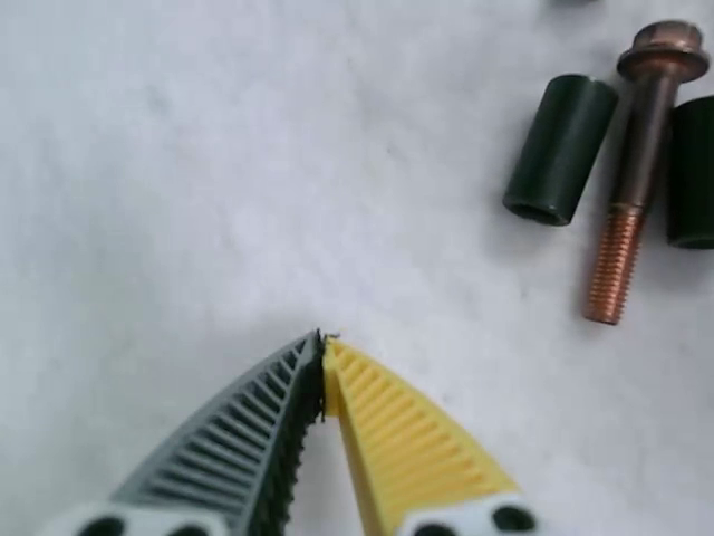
depth to the spot at <626, 449> (inches) = 5.0
the spot at <498, 42> depth (inches) = 5.7
the spot at <444, 456> depth (inches) = 3.5
camera range to the spot at <683, 55> (inches) = 4.8
depth at the spot at <588, 519> (inches) = 5.0
which farther the spot at <3, 238> vs the spot at <462, 356> = spot at <3, 238>
